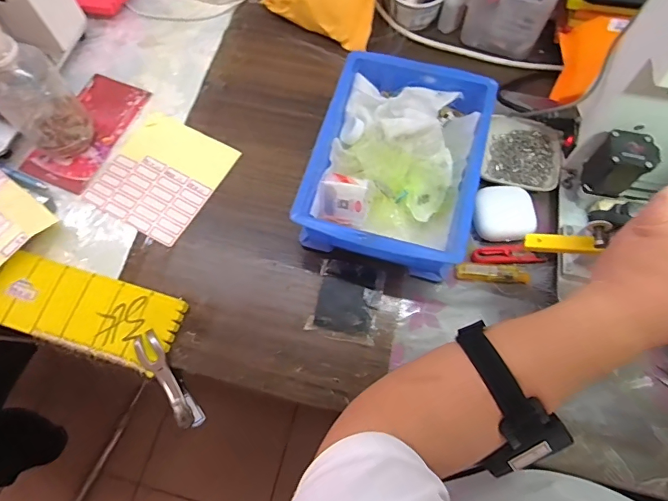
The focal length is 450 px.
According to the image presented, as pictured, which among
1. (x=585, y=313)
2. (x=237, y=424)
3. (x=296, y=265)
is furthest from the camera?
(x=237, y=424)

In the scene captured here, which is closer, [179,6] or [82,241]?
[82,241]

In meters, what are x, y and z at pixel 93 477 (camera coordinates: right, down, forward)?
(-0.538, 0.507, 1.014)

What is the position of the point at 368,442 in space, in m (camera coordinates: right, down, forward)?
(0.022, 0.126, 0.297)

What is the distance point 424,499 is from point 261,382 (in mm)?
243

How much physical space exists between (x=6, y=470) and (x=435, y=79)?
2.967 feet

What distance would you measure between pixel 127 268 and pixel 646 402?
0.569 m

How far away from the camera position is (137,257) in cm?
52.2

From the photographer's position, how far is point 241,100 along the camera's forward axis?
61.2cm

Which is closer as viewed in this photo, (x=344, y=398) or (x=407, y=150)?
(x=344, y=398)

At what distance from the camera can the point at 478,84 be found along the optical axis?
0.522 m

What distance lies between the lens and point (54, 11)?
0.579 m

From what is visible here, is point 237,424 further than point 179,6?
Yes

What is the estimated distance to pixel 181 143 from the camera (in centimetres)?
58.0

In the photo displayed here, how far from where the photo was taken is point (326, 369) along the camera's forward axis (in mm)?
470

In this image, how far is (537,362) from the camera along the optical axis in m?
0.324

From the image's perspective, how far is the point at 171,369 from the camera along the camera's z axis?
47.2 cm

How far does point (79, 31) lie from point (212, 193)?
31.8 centimetres

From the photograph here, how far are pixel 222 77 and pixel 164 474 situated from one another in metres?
0.900

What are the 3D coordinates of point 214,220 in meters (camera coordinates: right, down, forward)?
(-0.143, -0.036, 0.545)

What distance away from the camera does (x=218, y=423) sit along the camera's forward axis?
1225mm

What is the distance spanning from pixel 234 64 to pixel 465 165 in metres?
0.353

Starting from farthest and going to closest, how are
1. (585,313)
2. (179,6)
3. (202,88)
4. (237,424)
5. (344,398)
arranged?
(237,424) > (179,6) > (202,88) > (344,398) > (585,313)
